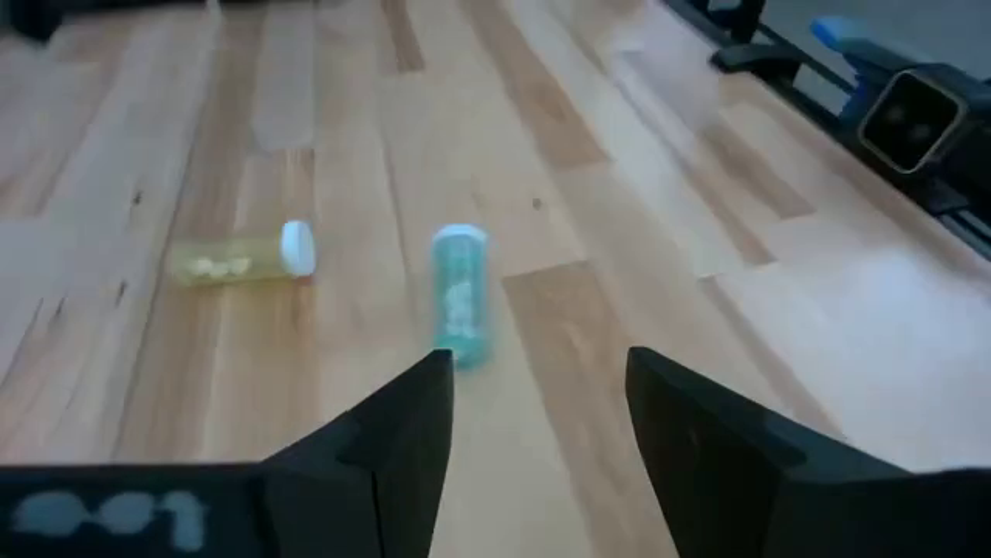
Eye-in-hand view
Operator: Which way, rightward or leftward in the camera's view, must the yellowish pill bottle at pixel column 233, row 261 be slid to knock into the pale teal bottle at pixel column 459, row 248?
Robot: rightward
Operator: From the camera's view, which of left or right makes the statement 'the pale teal bottle at pixel column 459, row 248 lies to the ___ of the yellowish pill bottle at pixel column 233, row 261' true?
Robot: right
